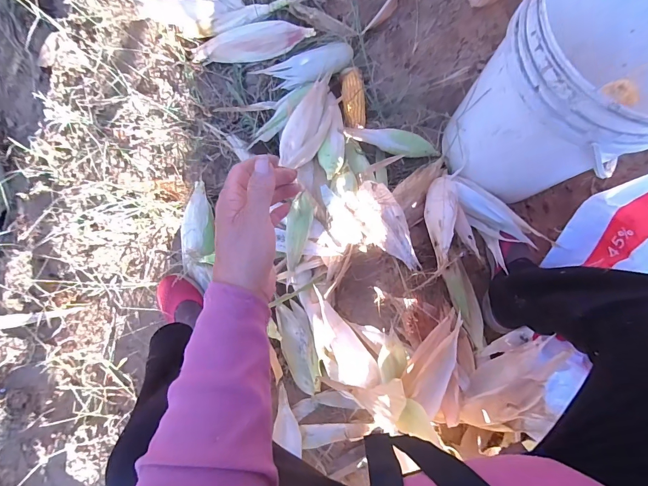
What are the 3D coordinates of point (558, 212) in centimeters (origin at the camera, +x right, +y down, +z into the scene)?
(56.6, -7.5, 84.0)

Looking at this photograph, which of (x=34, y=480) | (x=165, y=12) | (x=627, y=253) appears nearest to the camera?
(x=627, y=253)

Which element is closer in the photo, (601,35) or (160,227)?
(601,35)

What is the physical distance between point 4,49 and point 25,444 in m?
0.934

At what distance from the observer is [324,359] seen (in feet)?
2.363

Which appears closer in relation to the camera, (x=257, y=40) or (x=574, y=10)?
(x=574, y=10)

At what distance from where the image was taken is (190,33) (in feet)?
2.654

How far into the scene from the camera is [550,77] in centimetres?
47.8

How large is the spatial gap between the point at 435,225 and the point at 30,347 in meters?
0.888

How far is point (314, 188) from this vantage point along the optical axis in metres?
0.753

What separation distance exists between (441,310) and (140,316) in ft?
2.136

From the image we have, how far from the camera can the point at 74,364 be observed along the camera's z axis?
29.40 inches

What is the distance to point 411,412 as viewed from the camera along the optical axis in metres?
0.623

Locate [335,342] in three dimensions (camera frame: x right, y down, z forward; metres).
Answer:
(0.021, 0.192, 0.669)

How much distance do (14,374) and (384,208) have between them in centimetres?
85.5

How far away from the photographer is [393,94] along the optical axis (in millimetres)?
822

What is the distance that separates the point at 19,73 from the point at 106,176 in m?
0.399

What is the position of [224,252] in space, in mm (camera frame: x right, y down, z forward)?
(-80, 7, 281)

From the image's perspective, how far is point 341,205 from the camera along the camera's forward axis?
72.8 cm

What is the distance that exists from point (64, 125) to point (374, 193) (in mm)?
713

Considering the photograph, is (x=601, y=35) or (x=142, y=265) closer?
(x=601, y=35)

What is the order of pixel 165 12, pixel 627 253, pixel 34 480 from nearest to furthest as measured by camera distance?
1. pixel 627 253
2. pixel 34 480
3. pixel 165 12

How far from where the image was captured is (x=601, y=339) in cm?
40.6
